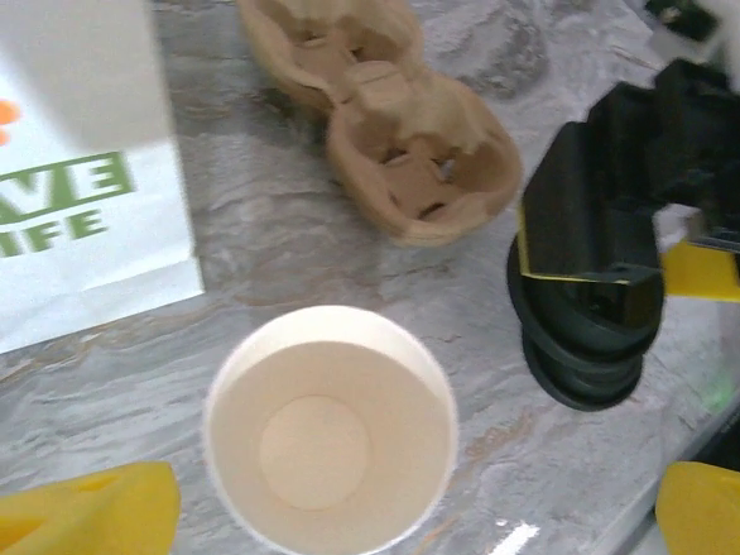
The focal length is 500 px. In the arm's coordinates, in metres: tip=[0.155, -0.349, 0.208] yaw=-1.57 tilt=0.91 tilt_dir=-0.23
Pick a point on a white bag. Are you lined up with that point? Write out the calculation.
White bag: at (96, 240)
Spot straight below the gripper: (319, 515)
Offset right in the picture ≈ -0.104 m
Offset up in the picture ≈ 0.097 m
Picture right, in the arm's axes = (cos(yaw), sin(yaw)) = (cos(-1.57), sin(-1.57)) = (0.001, -1.000)
Picture up, in the arm's axes = (-sin(yaw), cos(yaw)) = (1.000, 0.001)
Move = offset right × picture right + offset up × picture up = -0.104 × (0.001, -1.000) + 0.097 × (1.000, 0.001) = (0.097, 0.104) m
Target = tip + move = (0.155, -0.349) + (0.097, 0.104) = (0.252, -0.245) m
Length of the move = √(0.097² + 0.104²) = 0.142 m
Lined up (within 0.02 m)? 0.142 ≥ 0.02, so no
